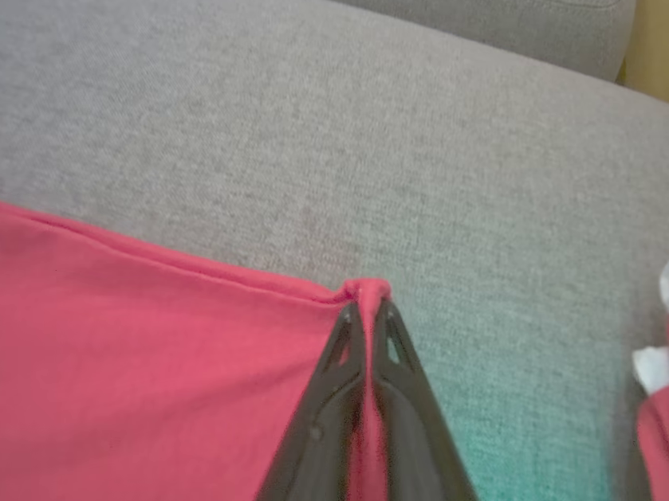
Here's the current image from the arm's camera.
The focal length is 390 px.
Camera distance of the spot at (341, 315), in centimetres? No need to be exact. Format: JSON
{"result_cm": 10}
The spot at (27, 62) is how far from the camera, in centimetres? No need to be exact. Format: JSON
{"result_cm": 14}
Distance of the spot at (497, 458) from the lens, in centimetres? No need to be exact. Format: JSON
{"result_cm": 9}
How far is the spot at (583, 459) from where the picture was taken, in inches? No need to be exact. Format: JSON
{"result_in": 4}
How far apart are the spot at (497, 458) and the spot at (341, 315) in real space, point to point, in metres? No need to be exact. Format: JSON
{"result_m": 0.05}
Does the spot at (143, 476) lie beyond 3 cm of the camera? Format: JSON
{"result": true}
